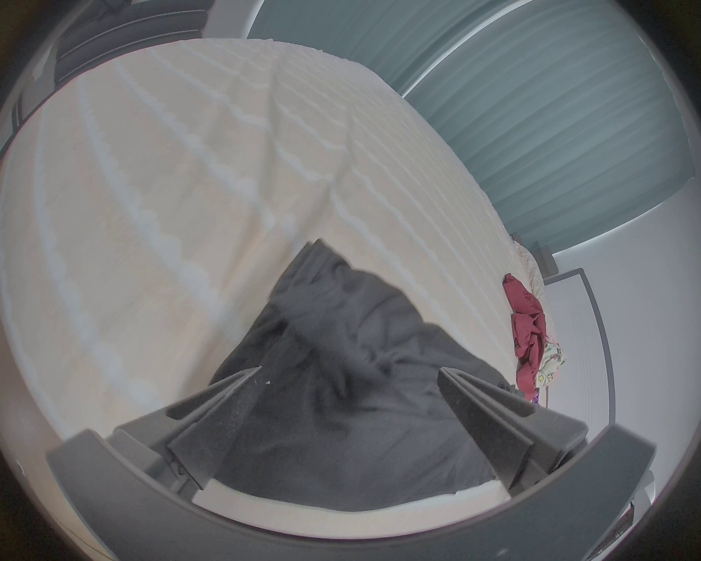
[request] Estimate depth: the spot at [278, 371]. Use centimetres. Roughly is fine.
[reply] around 11 cm
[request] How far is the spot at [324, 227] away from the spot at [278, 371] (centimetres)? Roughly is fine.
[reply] around 13 cm
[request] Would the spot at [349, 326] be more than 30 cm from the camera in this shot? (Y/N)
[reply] N
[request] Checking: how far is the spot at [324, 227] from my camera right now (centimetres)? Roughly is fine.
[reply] around 17 cm
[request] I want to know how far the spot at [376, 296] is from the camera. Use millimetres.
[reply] around 166 mm
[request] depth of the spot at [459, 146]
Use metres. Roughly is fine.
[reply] around 1.06 m
